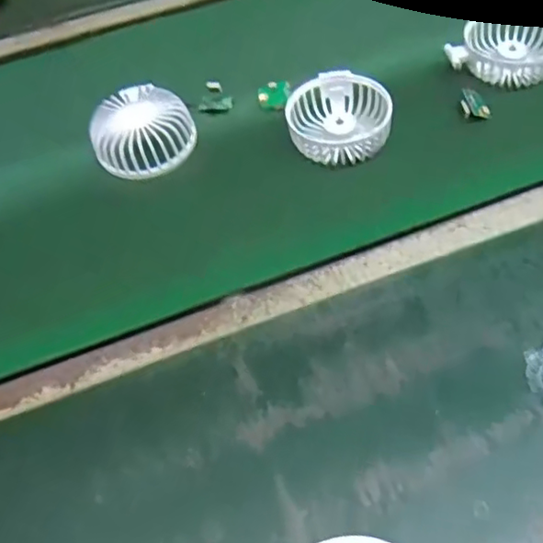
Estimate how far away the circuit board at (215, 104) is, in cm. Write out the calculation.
Opposite edges: (197, 107), (233, 102)
Real span ≈ 3.4 cm
Apparent span = √((233 − 197)² + (107 − 102)²) = 36 px
Focal length ≈ 630 px
Distance = focal length × real span ÷ apparent span = 630 × 3.4 ÷ 36 = 59.5 cm
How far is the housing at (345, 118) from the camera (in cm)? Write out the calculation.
Opposite edges: (284, 115), (392, 115)
Real span ≈ 9.4 cm
Apparent span = 392 − 284 = 108 px
Distance = focal length × real span ÷ apparent span = 630 × 9.4 ÷ 108 = 54.8 cm
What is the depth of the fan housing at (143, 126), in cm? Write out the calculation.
Opposite edges: (88, 133), (197, 133)
Real span ≈ 9.6 cm
Apparent span = 197 − 88 = 109 px
Distance = focal length × real span ÷ apparent span = 630 × 9.6 ÷ 109 = 55.5 cm
